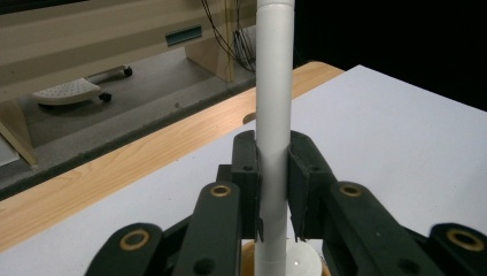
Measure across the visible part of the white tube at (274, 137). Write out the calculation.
Real span ~ 1.3 cm
Edge pixels: (255, 137), (289, 138)
Span in the image = sqrt((289 - 255)**2 + (138 - 137)**2) = 34 px
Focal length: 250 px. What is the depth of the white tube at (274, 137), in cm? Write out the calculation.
Depth = focal length * real span / span in the image = 250 * 1.3 / 34 = 9.6 cm
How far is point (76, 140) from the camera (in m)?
1.306
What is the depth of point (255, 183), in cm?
7.7
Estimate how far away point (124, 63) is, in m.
1.231
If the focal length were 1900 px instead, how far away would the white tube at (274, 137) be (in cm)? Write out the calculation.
Depth = focal length * real span / span in the image = 1900 * 1.3 / 34 = 72.6 cm
